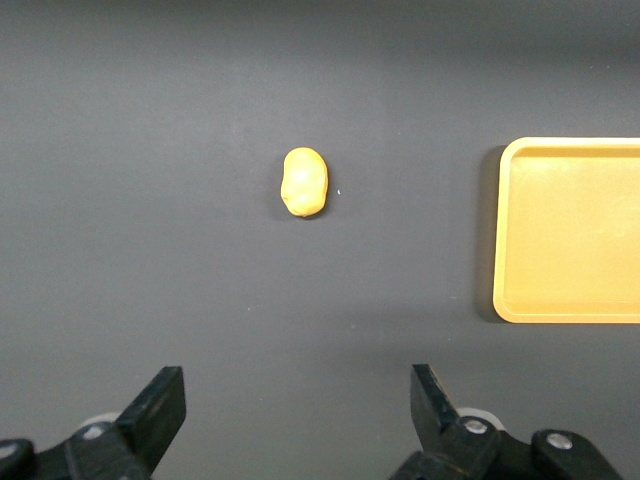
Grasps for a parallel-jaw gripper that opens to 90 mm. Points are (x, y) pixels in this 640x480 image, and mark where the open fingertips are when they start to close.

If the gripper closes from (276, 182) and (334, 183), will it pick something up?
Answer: Yes

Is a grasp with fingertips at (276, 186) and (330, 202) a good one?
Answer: Yes

